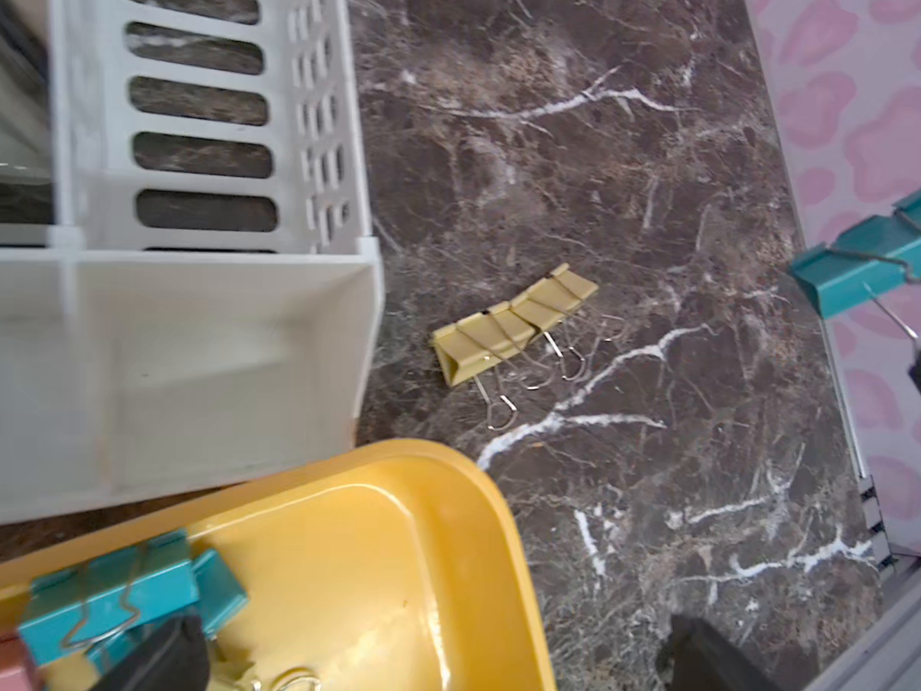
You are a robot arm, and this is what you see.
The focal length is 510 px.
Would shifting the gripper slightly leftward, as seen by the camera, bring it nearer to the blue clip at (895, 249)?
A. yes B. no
B.
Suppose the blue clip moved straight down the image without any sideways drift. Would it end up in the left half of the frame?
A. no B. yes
A.
